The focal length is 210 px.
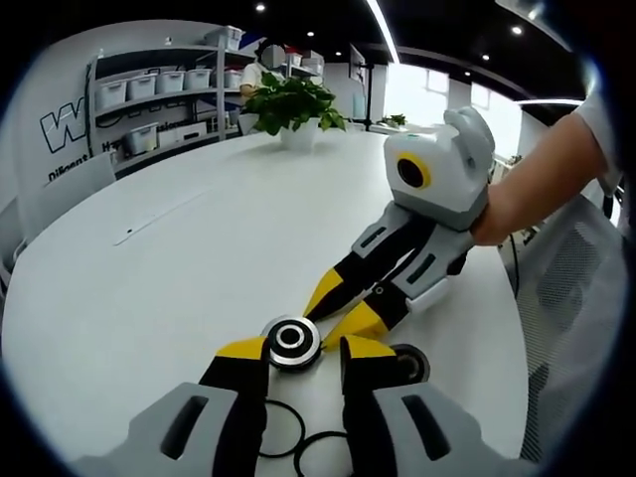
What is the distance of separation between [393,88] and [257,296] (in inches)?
234.76

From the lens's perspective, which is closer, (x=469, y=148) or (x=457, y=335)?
(x=469, y=148)

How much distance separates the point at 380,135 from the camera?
57.12 inches

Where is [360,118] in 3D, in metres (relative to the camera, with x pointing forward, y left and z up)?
(1.797, -0.460, 1.226)

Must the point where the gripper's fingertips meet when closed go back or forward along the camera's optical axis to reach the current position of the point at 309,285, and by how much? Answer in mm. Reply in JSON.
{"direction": "forward", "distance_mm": 86}

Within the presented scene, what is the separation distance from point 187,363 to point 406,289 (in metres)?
0.172

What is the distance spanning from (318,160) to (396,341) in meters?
0.560

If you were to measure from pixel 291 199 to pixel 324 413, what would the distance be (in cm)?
32.0

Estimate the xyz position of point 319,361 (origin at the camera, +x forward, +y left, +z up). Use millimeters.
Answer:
(139, -4, -88)

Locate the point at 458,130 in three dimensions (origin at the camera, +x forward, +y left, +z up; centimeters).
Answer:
(9.5, -9.1, 7.0)

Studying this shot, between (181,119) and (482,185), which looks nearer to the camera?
(482,185)

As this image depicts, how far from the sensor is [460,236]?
12.0 centimetres

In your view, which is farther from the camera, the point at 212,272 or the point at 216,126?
the point at 216,126

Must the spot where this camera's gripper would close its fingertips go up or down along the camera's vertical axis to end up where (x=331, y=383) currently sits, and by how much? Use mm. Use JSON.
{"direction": "down", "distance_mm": 41}

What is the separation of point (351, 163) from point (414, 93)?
17.802 feet

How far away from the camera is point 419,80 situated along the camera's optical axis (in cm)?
364.9

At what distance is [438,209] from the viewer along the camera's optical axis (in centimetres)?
12.6

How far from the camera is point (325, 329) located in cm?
16.2

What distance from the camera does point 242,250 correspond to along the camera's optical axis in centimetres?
23.9

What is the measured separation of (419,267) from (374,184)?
360 millimetres

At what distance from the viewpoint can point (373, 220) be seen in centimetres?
31.3

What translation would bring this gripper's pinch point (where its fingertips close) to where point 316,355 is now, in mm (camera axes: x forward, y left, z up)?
(16, 2, -20)

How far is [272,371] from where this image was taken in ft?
0.425

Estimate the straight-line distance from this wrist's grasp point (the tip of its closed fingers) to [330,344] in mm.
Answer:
28

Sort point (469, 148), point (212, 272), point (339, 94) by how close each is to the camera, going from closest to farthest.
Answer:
point (469, 148)
point (212, 272)
point (339, 94)

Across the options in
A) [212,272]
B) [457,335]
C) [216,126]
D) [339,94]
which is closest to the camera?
[457,335]

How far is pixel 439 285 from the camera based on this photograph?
115mm
